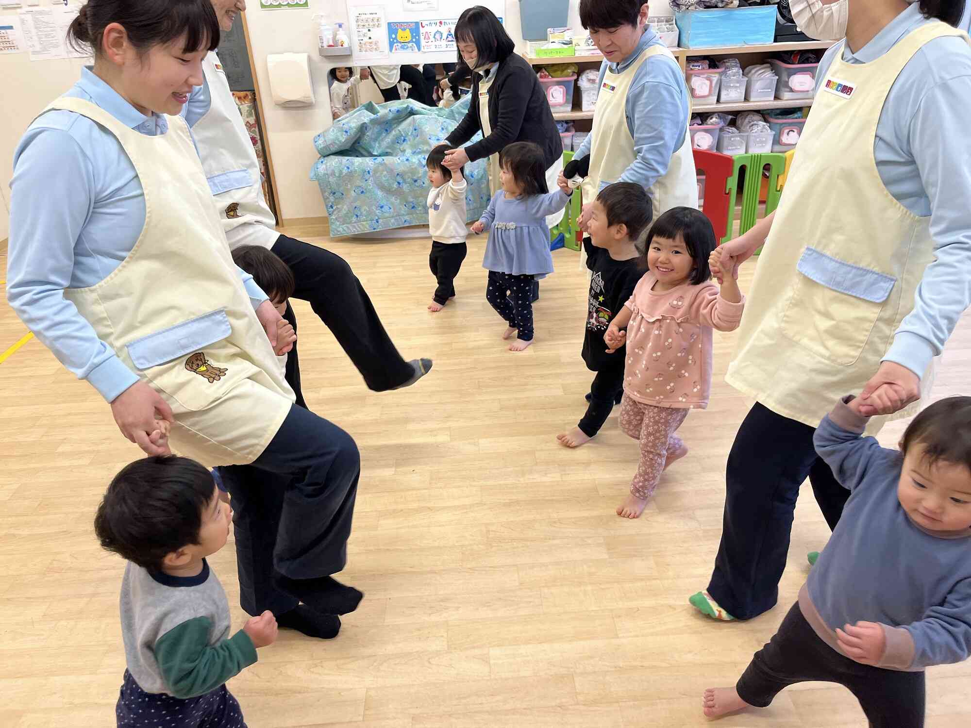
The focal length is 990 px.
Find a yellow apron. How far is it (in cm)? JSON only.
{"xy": [187, 306], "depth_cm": 202.5}
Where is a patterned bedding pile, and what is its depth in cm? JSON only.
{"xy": [387, 166], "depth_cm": 471.5}
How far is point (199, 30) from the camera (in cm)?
195.0
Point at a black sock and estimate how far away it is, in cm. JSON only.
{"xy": [322, 594], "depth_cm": 232.1}
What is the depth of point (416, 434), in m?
3.117
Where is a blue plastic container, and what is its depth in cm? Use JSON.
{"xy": [726, 26], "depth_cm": 460.4}
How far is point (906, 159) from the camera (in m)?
1.932
